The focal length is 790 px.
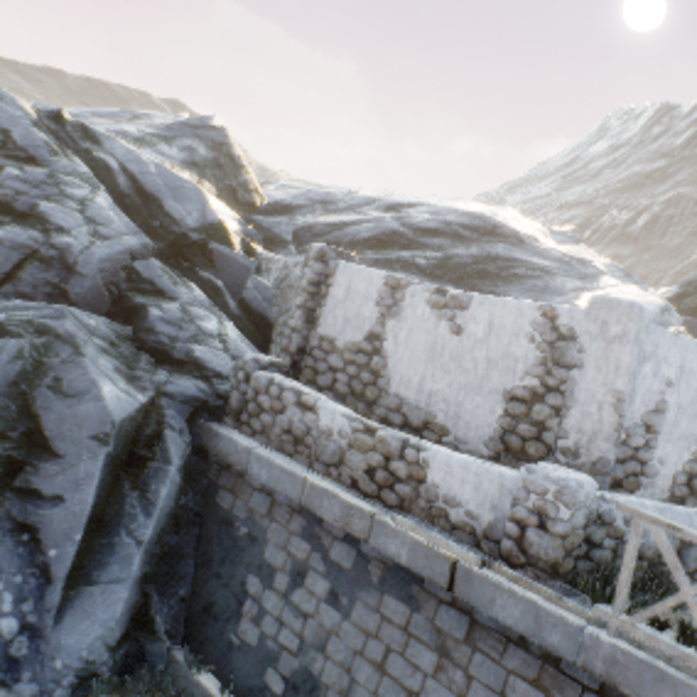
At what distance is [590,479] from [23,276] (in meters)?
9.52

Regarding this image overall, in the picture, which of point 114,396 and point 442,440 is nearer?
point 442,440

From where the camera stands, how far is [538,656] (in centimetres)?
789

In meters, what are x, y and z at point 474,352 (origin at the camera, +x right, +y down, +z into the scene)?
(1.79, 0.04, 10.64)

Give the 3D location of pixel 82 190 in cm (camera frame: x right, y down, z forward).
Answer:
(-455, -287, 1485)

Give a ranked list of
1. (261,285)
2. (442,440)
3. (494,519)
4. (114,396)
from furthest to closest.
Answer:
(261,285)
(114,396)
(442,440)
(494,519)

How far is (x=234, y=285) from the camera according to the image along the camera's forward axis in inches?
614

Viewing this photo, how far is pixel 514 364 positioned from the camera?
33.0 feet

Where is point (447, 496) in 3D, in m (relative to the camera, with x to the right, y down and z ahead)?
(1.25, 1.74, 9.40)

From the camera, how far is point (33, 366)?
488 inches

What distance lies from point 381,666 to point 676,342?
5.18m

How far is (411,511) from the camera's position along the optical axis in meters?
9.86

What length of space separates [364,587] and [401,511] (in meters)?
0.98

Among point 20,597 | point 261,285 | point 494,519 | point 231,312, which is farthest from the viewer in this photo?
point 261,285

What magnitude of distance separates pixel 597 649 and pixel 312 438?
5390mm

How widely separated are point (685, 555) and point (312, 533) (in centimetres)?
481

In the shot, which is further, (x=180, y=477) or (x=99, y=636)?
(x=180, y=477)

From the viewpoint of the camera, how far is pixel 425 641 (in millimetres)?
8990

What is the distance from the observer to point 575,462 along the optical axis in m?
9.13

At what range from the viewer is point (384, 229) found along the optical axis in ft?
77.0

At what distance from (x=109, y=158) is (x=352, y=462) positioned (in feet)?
27.9

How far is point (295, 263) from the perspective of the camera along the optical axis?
15191 millimetres

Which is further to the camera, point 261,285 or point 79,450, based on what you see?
point 261,285
